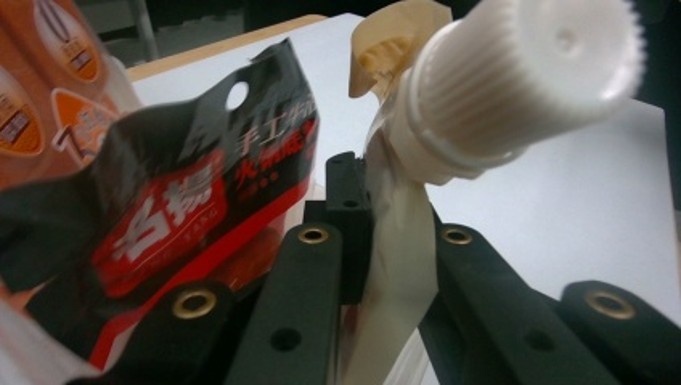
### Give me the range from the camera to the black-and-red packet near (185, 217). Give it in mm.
101

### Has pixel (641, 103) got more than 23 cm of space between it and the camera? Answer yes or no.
Yes

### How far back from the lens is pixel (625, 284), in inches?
9.3

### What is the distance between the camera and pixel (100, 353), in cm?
9.1

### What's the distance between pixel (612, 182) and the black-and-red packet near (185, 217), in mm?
377

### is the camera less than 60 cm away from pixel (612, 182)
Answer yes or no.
Yes

